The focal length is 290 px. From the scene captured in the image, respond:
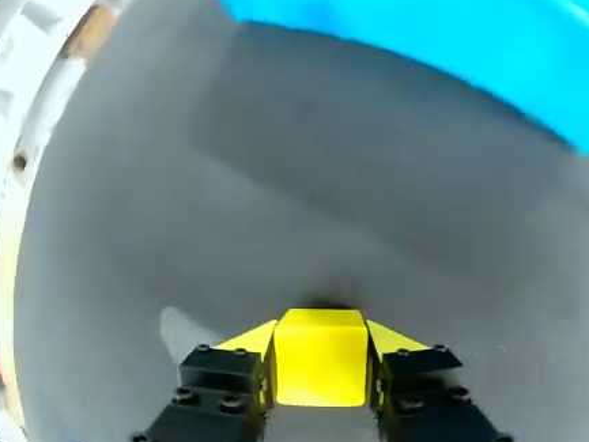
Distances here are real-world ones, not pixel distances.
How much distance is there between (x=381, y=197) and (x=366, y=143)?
2.6 centimetres

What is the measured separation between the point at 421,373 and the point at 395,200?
0.243ft

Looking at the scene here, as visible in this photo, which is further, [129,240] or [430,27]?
[129,240]

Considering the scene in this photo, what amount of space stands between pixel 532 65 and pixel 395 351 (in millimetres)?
121

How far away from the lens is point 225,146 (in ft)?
0.47

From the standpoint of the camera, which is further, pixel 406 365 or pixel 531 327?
pixel 531 327

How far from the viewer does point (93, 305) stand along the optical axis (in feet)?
0.52

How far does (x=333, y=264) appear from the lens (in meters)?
0.12

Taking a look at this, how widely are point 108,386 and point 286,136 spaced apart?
0.21m

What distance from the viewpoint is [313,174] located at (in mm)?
129

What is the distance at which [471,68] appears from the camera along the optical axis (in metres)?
0.10

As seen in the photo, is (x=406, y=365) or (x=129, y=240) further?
(x=129, y=240)

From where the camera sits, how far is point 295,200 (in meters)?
0.13

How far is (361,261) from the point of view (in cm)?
11.9

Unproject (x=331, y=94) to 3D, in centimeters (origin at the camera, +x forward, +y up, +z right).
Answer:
(13.1, 6.3, 1.7)

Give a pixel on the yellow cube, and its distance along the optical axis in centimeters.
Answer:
(318,358), 8.9 centimeters

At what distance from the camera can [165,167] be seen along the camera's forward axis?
0.495ft

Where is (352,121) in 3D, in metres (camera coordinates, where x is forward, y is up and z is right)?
(0.127, 0.047, 0.027)
